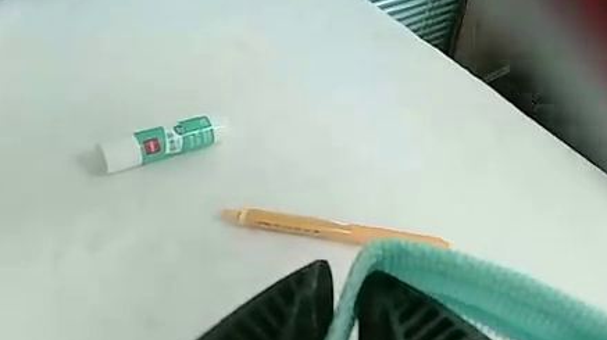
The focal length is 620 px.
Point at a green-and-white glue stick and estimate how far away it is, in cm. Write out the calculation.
Pixel: (156, 143)
Opposite edges: (103, 158), (223, 125)
Size in the image = √((223 − 103)² + (158 − 125)²) = 124 px
Real size ≈ 5.7 cm
Depth = focal length × real size ÷ size in the image = 620 × 5.7 ÷ 124 = 28.5 cm
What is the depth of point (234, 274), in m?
0.280
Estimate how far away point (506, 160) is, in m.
0.350
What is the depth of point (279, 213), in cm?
29.7
